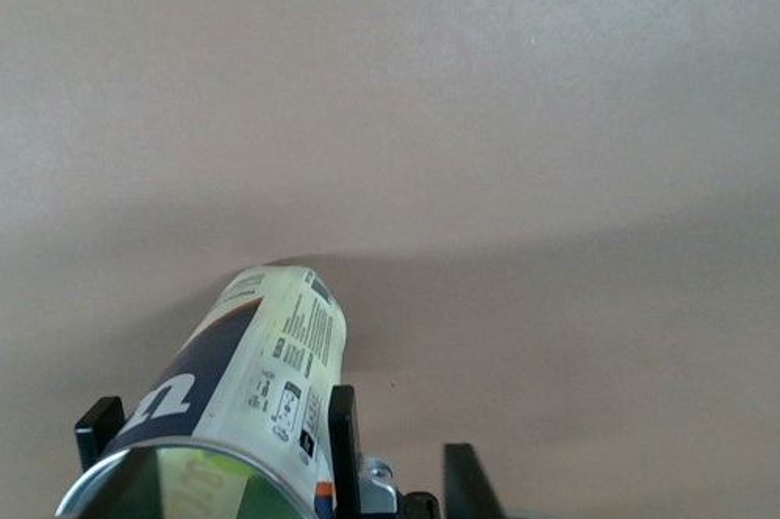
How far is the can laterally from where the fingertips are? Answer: left 0.8 inches
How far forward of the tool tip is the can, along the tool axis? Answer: 0.4 inches
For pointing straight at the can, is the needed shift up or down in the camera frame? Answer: up
